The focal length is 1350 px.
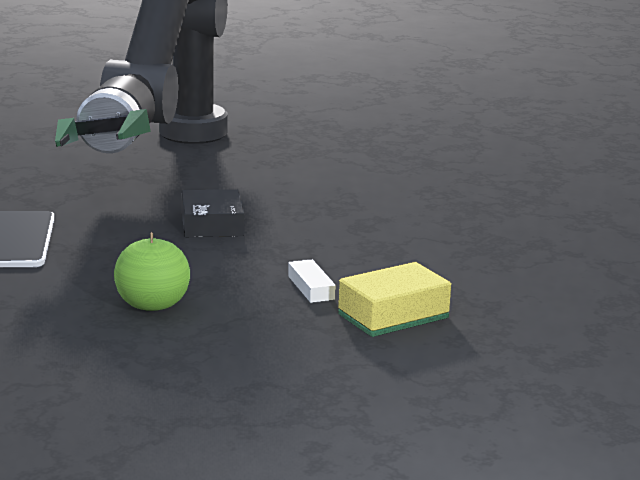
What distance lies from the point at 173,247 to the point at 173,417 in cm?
24.2

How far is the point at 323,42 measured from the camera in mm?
2493

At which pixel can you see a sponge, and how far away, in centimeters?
(394, 299), 134.2 centimeters

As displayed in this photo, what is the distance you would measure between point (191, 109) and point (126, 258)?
58.3 centimetres

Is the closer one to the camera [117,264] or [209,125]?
[117,264]

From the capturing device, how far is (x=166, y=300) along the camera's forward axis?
1.36 m

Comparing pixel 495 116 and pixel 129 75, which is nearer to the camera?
pixel 129 75

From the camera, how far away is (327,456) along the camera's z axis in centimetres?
112.9

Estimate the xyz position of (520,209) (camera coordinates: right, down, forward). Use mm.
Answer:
(253, -38, 1700)

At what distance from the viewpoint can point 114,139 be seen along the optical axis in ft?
5.12

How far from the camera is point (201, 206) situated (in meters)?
1.59

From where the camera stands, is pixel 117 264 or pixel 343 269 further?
pixel 343 269

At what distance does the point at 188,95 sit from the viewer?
6.217 ft

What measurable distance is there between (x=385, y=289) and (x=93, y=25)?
1.38 meters

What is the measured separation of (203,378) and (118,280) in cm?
16.9

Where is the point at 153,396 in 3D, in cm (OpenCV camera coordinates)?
(-15.0, 14.1, 121.6)

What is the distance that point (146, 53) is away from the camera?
1699 mm

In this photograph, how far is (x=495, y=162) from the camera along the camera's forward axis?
73.70 inches
